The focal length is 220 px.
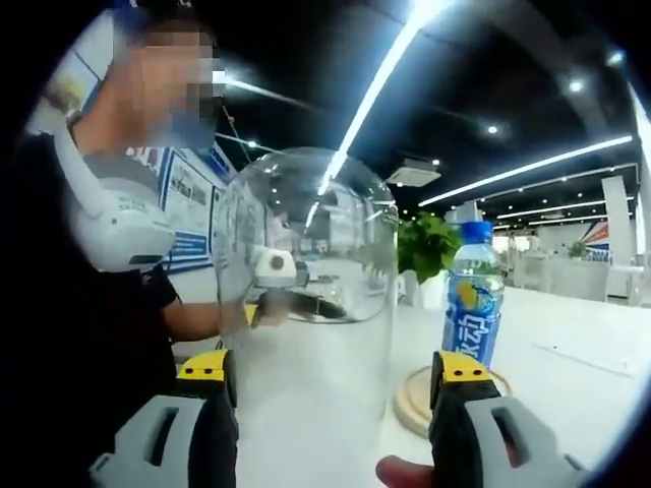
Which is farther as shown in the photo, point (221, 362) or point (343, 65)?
point (343, 65)

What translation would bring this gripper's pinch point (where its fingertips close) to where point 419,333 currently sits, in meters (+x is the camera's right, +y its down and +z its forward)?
(0.188, 0.141, 0.323)

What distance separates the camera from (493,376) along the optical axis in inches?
7.83

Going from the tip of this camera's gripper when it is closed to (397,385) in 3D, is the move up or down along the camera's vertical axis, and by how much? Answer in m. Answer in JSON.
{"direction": "down", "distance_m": 0.137}

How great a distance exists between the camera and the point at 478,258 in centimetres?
19.0

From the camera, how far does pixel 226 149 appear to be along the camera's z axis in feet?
10.289

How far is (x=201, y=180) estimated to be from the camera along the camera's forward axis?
233.2 cm

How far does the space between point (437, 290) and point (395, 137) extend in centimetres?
311.3

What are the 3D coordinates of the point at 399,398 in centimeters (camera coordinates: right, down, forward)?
(7.8, 17.9, 20.7)

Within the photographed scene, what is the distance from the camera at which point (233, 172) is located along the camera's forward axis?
12.097 ft

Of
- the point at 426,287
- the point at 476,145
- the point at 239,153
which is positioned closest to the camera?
the point at 426,287

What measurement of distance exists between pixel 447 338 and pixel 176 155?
2.478m

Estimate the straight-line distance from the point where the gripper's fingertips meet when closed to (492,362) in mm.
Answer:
329

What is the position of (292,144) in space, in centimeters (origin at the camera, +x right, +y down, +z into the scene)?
(-73.8, -186.1, 344.8)

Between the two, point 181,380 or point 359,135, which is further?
point 359,135

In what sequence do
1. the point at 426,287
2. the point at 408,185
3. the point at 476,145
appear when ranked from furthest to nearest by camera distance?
1. the point at 408,185
2. the point at 476,145
3. the point at 426,287

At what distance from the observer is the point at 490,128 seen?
213.4cm

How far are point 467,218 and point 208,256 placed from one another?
4.880 metres

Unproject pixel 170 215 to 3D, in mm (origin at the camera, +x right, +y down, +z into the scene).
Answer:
(-1612, -345, 1656)

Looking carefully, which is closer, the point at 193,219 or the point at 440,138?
the point at 193,219

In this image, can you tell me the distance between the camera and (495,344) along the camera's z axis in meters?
0.327

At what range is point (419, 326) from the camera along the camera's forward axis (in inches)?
19.50

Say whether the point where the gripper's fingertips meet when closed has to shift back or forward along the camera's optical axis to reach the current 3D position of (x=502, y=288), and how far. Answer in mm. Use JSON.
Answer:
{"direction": "forward", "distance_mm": 54}

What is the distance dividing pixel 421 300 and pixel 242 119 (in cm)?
338.8

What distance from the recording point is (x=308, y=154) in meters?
0.130

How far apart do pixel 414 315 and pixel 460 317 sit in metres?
0.439

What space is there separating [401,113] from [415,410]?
10.380 feet
